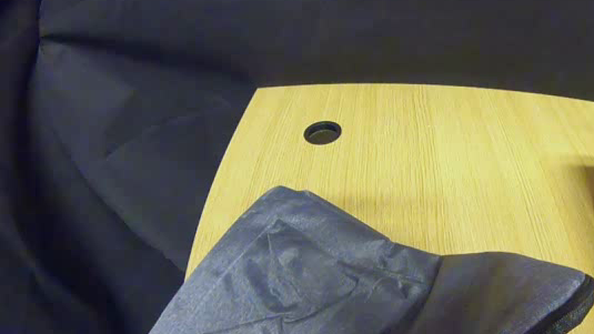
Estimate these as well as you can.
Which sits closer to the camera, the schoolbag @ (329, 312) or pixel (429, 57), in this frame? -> the schoolbag @ (329, 312)
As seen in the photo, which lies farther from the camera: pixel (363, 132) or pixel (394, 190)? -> pixel (363, 132)
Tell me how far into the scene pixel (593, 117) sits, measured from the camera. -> 49.1 cm
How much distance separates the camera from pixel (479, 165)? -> 44.7 cm
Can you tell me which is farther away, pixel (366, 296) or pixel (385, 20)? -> pixel (385, 20)
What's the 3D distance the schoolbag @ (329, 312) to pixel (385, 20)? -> 46.3 cm
